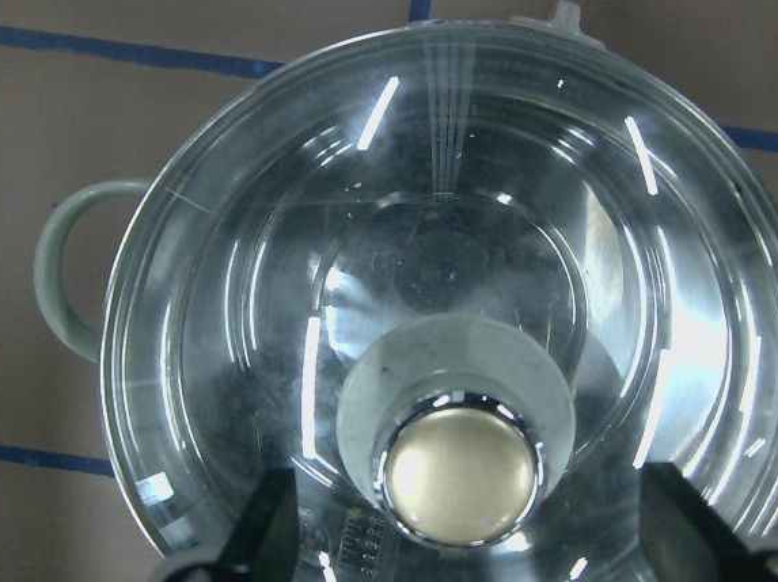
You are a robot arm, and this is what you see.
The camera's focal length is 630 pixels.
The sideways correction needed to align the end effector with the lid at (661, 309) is 73 mm right.
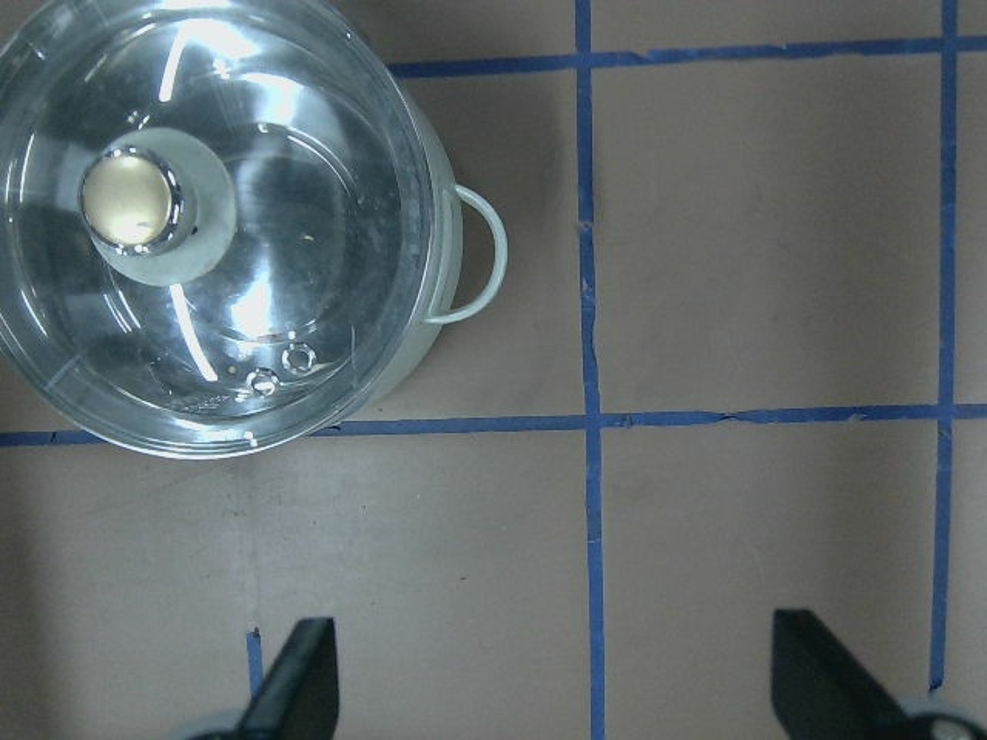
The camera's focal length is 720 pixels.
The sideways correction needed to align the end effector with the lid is 137 mm left.
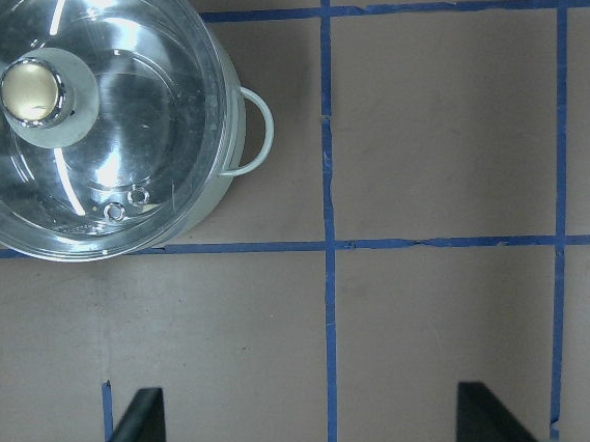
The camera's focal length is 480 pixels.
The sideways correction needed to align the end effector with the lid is 145 mm left.
